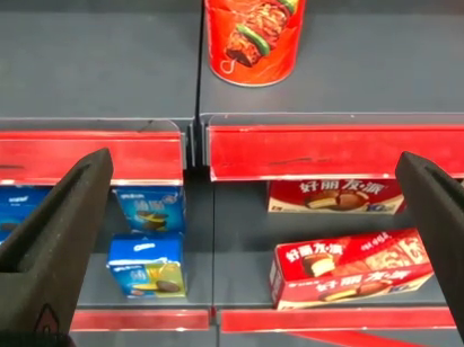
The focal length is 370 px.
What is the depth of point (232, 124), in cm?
24.8
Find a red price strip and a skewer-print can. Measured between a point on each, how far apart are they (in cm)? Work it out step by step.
Red price strip: pixel (381, 150), depth ≈ 24.7 cm
Skewer-print can: pixel (255, 21), depth ≈ 22.2 cm
Offset across the image ≈ 11.5 cm
Depth offset = 24.7 − 22.2 = 2.5 cm
Straight-line distance = √(offset across the image² + depth offset²) = √(11.5² + 2.5²) = 11.8 cm
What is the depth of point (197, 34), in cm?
29.8
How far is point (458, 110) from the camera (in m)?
0.247
